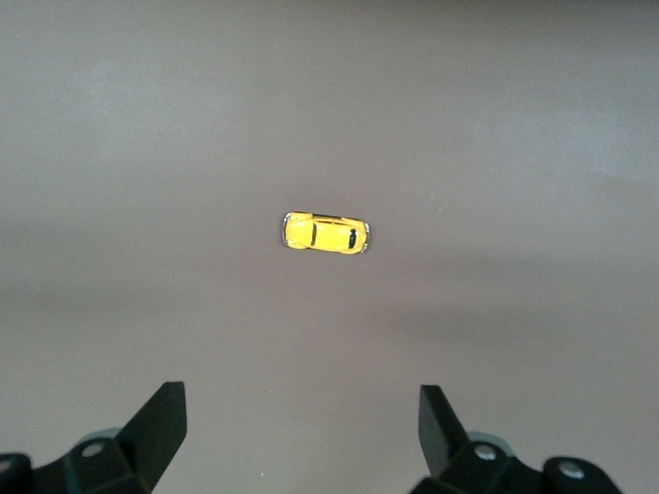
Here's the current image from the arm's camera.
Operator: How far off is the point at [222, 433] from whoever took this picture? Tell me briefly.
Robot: Looks like 59.3 centimeters.
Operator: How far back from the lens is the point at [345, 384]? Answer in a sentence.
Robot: The point at [345, 384] sits about 58.3 centimeters away.
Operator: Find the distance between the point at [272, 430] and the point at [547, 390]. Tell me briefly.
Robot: 41.6 centimeters or so.
